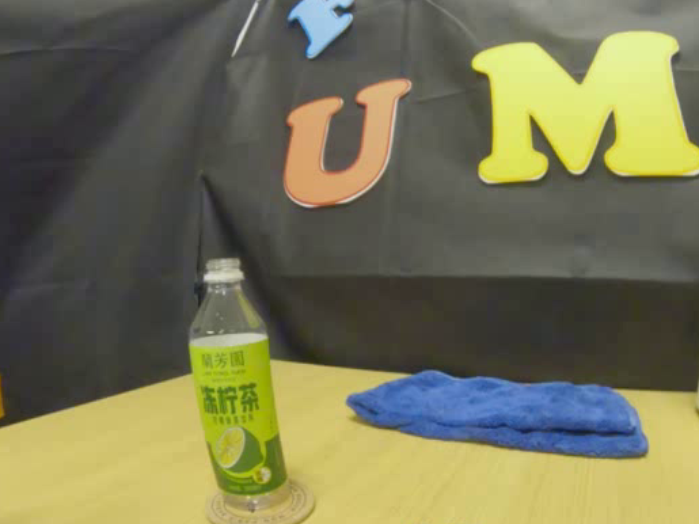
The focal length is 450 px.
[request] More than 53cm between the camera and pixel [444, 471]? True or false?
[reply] False
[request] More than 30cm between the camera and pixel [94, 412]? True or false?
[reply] True
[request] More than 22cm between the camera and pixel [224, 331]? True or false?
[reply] True
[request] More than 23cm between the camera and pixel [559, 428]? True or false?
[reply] True
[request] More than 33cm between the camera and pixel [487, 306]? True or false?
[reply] True
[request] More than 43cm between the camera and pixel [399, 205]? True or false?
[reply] True
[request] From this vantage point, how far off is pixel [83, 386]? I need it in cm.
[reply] I'd estimate 81.8cm.
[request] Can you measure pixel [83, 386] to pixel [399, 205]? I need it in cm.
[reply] Roughly 81.3cm.
